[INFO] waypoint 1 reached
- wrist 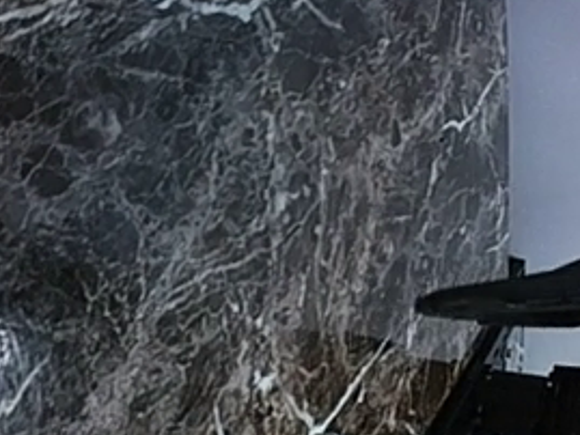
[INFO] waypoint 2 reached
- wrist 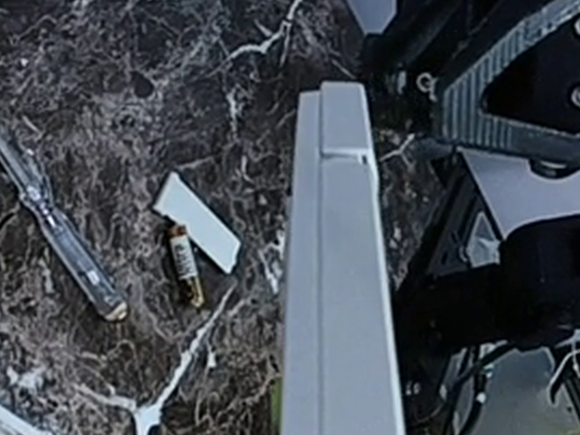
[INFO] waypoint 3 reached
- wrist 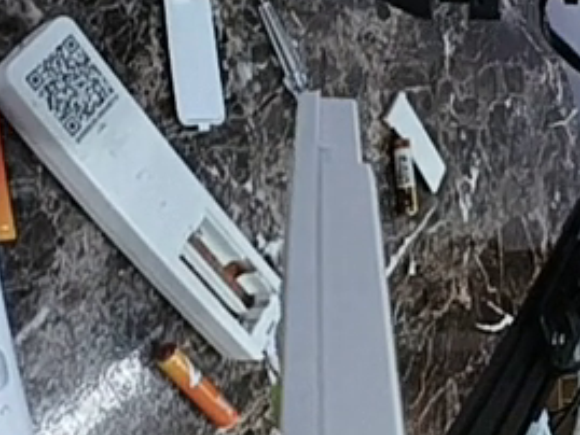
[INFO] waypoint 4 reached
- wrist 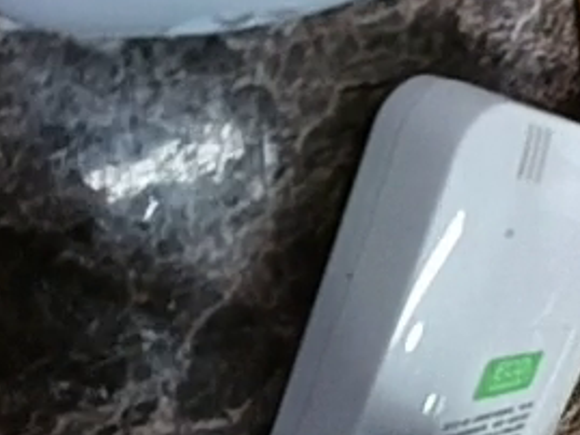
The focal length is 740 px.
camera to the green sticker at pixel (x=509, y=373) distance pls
10.2 centimetres

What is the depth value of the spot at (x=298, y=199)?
9.1 centimetres

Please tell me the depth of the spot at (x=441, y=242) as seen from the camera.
8.2 centimetres

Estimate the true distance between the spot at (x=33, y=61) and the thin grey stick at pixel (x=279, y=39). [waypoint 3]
14.6 centimetres

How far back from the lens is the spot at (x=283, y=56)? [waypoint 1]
30.7 centimetres

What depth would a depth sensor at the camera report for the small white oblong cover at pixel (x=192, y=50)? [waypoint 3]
30.2 centimetres

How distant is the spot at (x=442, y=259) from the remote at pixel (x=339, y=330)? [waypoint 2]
54.7 centimetres

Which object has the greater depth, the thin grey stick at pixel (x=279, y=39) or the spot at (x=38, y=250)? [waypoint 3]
The thin grey stick at pixel (x=279, y=39)

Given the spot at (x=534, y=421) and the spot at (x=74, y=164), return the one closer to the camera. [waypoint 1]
The spot at (x=74, y=164)

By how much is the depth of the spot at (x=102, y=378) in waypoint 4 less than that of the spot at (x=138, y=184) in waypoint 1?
15.4 centimetres

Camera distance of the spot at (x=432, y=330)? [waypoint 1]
52.5 centimetres

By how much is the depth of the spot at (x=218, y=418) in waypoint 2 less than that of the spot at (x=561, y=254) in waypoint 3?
20.6 centimetres

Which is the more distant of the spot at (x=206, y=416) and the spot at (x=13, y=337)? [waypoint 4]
The spot at (x=206, y=416)

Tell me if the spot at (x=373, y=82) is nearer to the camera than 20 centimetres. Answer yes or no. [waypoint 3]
No

